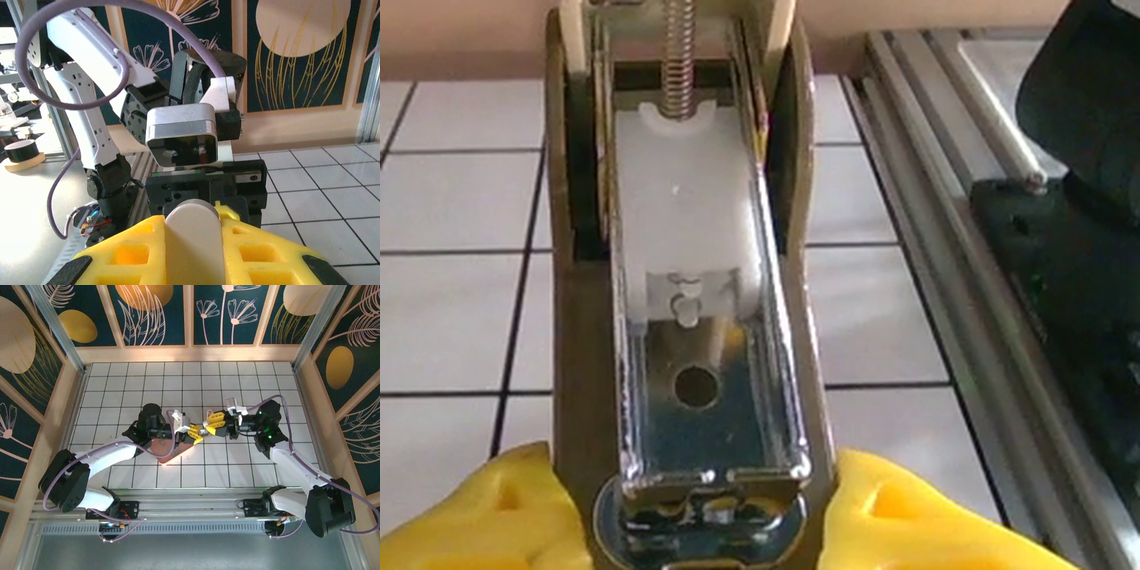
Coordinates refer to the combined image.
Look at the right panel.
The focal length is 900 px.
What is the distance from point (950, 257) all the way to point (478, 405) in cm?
25.1

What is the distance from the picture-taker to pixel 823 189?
52.5 cm

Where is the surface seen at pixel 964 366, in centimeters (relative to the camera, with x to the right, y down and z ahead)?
(9.1, 3.6, 42.4)

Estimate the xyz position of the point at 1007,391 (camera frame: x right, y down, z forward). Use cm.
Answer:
(10.7, 4.6, 41.4)

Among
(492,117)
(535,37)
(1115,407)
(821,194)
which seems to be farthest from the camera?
(535,37)

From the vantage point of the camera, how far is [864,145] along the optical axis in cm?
56.4

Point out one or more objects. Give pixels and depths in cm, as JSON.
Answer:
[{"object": "aluminium rail", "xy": [975, 312], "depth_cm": 45.3}]

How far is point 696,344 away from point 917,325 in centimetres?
37.0

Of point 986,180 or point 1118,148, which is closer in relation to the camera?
point 1118,148

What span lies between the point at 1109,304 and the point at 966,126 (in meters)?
0.204

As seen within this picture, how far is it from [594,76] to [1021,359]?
1.205 ft

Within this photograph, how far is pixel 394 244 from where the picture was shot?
466 millimetres

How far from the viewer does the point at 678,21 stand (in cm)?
8.4

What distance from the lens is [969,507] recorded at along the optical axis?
0.367m

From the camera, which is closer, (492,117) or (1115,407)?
(1115,407)

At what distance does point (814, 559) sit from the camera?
76mm

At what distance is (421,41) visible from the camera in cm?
64.8

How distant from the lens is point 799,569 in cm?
7.4
